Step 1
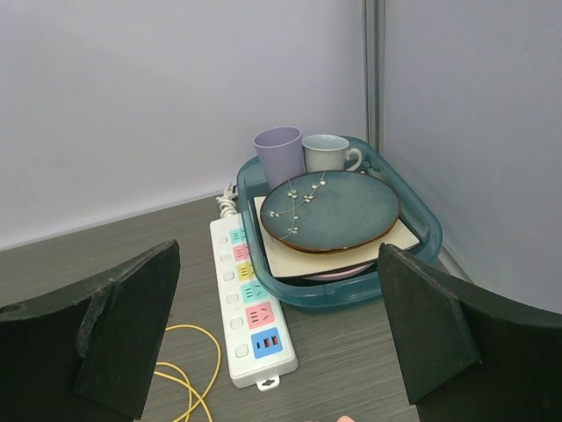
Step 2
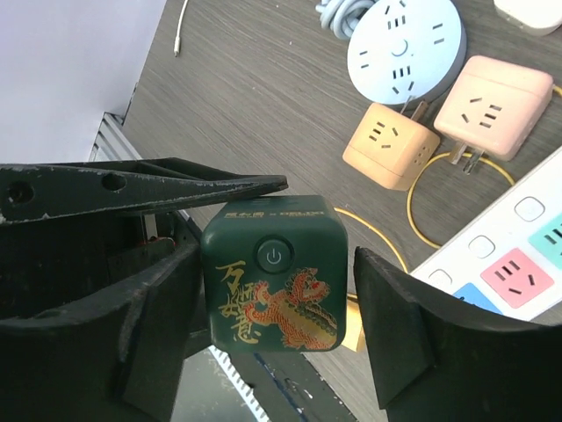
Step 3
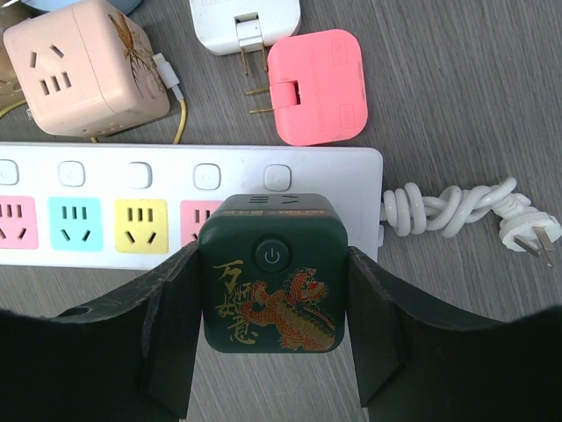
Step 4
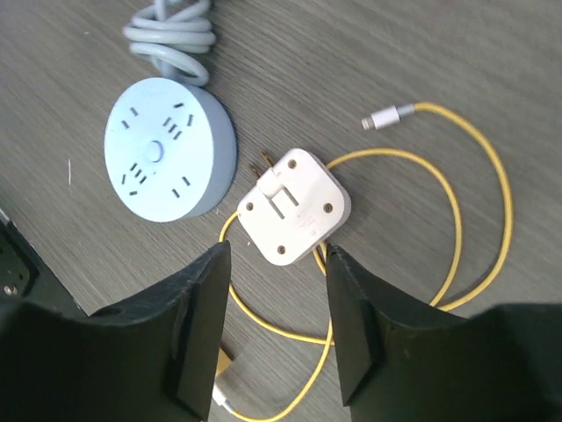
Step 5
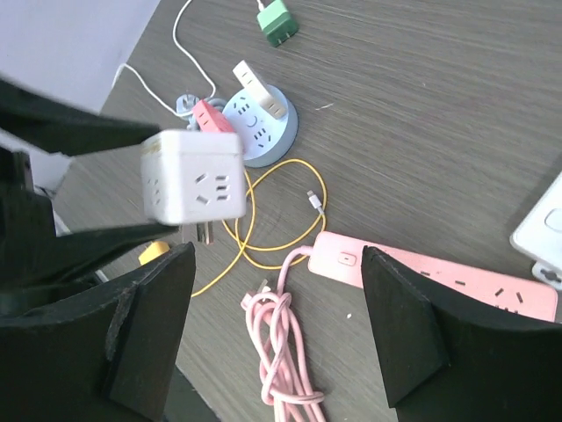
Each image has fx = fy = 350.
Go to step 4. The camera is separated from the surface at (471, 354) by 41 mm.
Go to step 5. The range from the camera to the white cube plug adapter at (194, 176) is 210 mm.
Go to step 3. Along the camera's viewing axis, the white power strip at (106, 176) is 204 mm out.
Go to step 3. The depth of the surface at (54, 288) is 257 mm.
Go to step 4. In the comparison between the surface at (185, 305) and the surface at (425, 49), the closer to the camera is the surface at (185, 305).
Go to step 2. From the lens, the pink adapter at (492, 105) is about 238 mm away.
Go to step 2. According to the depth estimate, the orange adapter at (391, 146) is 281 mm from the camera.
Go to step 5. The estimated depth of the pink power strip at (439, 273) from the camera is 290 mm.
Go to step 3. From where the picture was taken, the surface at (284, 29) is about 202 mm away.
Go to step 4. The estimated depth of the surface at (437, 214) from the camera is 197 mm.
